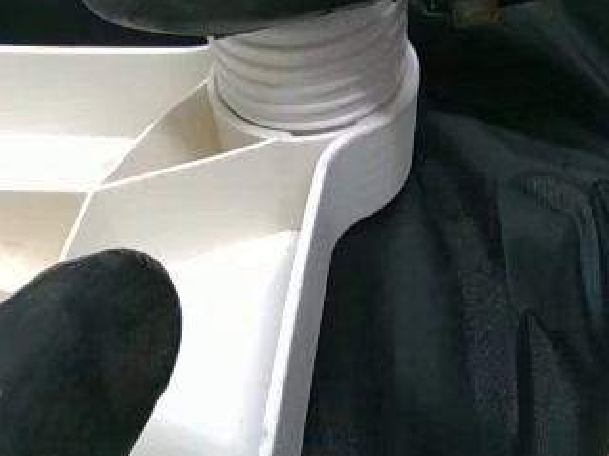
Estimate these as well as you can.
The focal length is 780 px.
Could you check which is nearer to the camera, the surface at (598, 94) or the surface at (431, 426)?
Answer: It's the surface at (431, 426).
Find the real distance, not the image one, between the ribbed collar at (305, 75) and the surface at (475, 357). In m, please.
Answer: The distance is about 0.077 metres.
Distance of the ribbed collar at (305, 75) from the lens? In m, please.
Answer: The ribbed collar at (305, 75) sits about 0.173 metres away.
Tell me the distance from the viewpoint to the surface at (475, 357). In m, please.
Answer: Depth: 0.182 metres.
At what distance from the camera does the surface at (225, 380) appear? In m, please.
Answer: Maybe 0.163 metres.
